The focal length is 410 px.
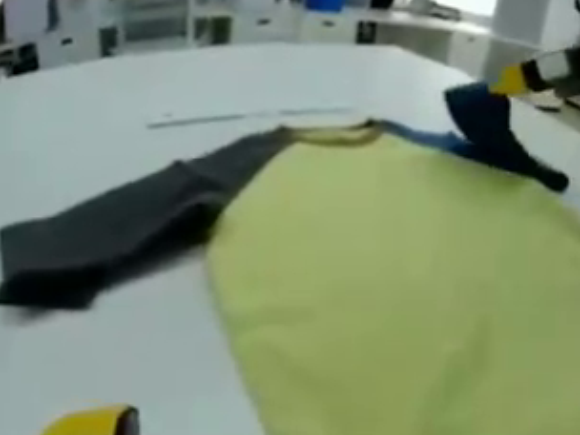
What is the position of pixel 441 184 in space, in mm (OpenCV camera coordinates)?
(151, -35, 386)

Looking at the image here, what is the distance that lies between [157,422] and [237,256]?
13.5 centimetres

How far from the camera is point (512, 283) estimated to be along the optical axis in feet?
0.856

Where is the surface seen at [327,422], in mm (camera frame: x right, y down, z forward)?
(15, 99, 177)

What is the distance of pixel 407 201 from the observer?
356 millimetres

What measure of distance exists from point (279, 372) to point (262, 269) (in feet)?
0.277

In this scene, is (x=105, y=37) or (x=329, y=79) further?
(x=105, y=37)

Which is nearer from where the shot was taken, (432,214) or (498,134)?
(432,214)

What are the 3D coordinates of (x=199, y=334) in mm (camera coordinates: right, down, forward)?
(-55, 67, 227)

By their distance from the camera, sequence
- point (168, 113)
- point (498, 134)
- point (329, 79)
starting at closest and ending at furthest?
point (498, 134)
point (168, 113)
point (329, 79)

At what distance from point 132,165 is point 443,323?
342 mm

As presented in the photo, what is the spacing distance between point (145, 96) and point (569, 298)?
639mm

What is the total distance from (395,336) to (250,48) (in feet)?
2.994

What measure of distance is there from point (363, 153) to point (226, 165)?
0.494ft

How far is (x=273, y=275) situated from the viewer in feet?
0.882

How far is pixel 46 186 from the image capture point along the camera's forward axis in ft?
1.236

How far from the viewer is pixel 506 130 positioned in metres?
0.396

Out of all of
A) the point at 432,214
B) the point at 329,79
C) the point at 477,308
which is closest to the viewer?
the point at 477,308

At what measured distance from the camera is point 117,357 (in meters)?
0.209

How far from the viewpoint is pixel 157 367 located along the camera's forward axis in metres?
0.205

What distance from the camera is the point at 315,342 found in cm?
22.1

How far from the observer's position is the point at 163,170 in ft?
1.285

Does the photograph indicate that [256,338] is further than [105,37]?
No
